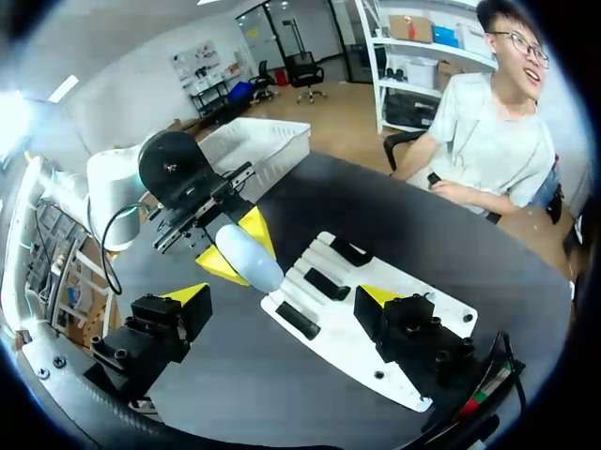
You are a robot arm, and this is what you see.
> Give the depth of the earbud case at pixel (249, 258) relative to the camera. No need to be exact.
0.12 meters
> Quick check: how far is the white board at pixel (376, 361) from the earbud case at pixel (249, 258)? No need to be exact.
0.21 meters
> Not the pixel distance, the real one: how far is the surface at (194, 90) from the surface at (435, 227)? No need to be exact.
4.16 meters
